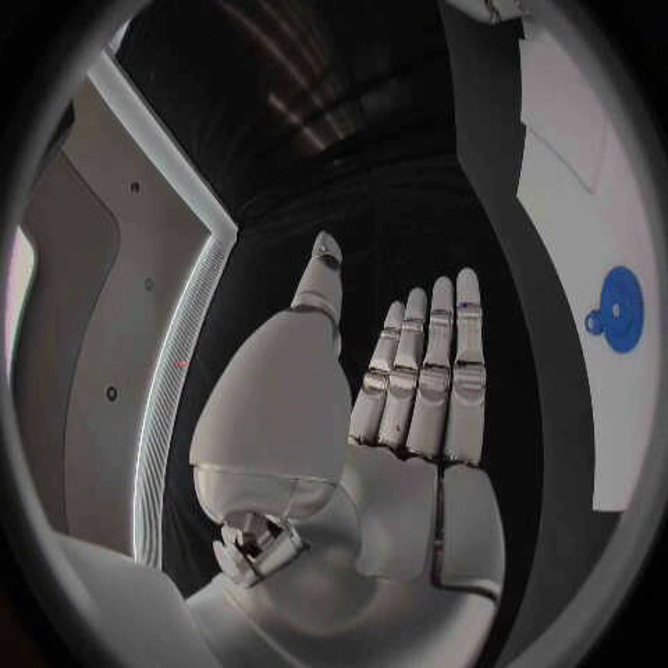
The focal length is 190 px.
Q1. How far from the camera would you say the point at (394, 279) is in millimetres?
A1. 747 millimetres

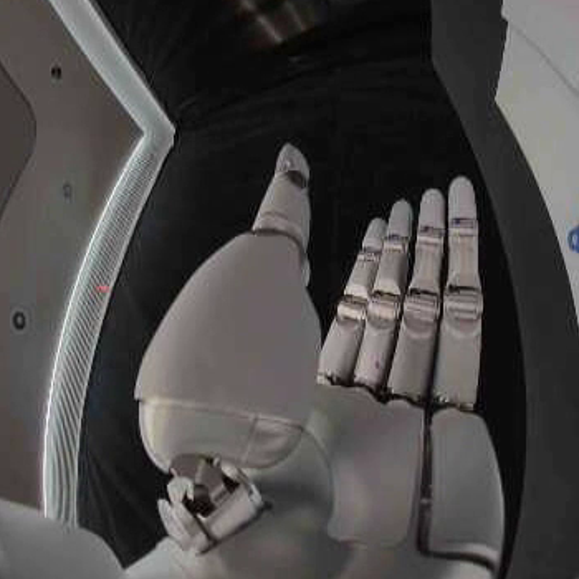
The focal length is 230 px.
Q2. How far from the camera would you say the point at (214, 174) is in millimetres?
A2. 1093 millimetres

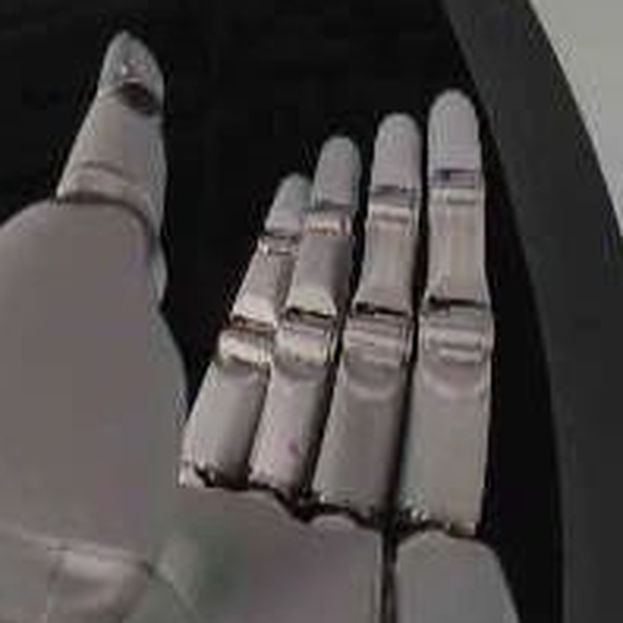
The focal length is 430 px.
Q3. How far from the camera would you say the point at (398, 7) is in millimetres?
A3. 859 millimetres

